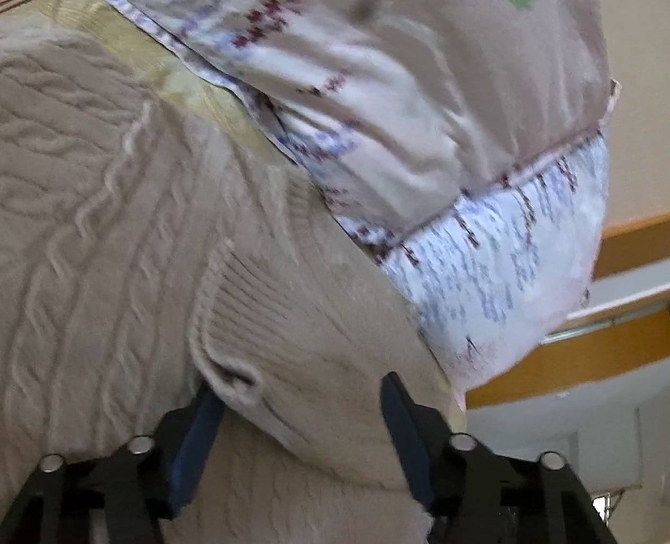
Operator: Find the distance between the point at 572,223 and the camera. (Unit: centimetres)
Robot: Around 34.3 cm.
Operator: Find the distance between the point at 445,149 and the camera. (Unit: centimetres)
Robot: Around 23.6 cm.
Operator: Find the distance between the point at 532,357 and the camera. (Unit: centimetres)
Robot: Around 156.0 cm.
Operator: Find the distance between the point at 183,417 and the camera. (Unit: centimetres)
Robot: Around 8.1 cm.
